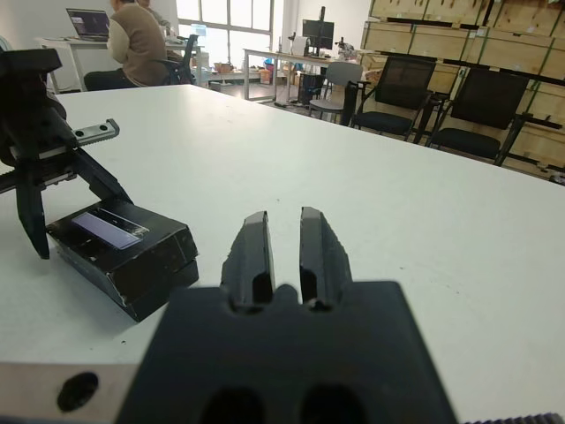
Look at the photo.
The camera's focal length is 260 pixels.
The spot at pixel (255, 78) nearer to the lens than the spot at pixel (110, 218)? True or false?
False.
Which of the spot at pixel (530, 50) and the spot at pixel (528, 328) is at the greater distance from the camera?
spot at pixel (530, 50)
From this vantage point, how far off is the spot at pixel (459, 167) in mm? A rough figure will do. Leave out the unit.
424
What depth would a depth sensor at the camera report for the spot at pixel (7, 275) in mm? A rough figure will do. Leave out the unit.
179
Need depth of the spot at pixel (516, 100) from the camera. Answer in mm. A rough figure will do. Leave out the unit.
1829
